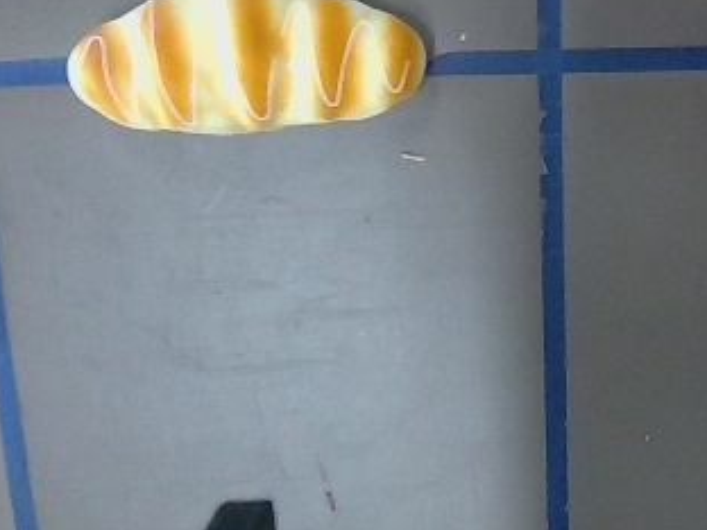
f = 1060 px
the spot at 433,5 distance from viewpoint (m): 0.42
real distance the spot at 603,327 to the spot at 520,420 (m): 0.06
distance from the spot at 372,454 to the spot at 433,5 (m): 0.20
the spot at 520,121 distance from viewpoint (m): 0.43
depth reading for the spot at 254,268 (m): 0.46
